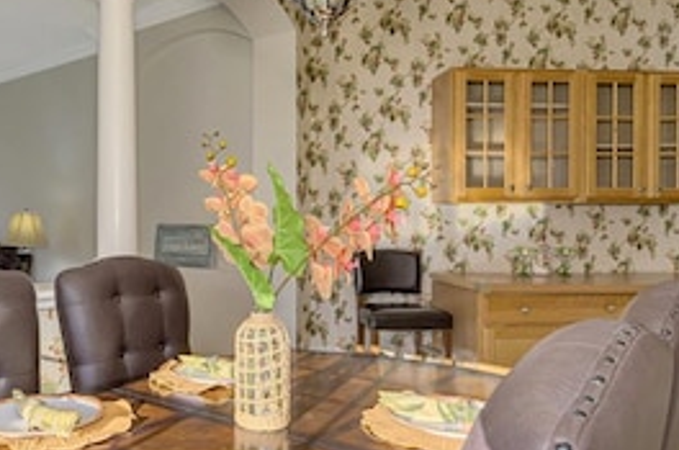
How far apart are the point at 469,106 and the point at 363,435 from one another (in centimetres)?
273

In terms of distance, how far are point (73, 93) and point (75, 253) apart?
141 cm

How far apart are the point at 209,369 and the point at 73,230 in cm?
432

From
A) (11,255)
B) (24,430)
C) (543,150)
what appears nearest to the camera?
(24,430)

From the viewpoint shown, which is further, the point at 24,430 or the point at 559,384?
the point at 24,430

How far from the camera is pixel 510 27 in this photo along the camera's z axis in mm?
4051

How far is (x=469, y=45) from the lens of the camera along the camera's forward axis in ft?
13.2

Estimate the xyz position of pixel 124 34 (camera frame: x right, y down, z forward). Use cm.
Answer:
(-96, -84, 272)

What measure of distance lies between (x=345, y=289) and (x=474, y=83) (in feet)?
4.47

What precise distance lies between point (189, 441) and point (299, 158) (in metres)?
2.80

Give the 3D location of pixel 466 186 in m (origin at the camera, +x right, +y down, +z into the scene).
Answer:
(0.65, -0.21, 3.73)

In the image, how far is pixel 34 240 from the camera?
216 inches

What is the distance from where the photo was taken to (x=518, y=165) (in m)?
3.75

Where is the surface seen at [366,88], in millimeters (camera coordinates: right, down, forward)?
(118, -816, 3953)

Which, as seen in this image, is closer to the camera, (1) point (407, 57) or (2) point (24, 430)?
(2) point (24, 430)

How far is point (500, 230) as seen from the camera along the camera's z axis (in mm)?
4082

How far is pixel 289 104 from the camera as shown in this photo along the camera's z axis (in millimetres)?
3843

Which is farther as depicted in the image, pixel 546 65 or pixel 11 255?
pixel 11 255

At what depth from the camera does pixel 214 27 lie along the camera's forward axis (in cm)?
430

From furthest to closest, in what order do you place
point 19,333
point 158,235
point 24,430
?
1. point 158,235
2. point 19,333
3. point 24,430

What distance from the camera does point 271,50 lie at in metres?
3.93

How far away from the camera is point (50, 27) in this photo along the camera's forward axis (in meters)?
4.65

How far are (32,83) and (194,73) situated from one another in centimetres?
223
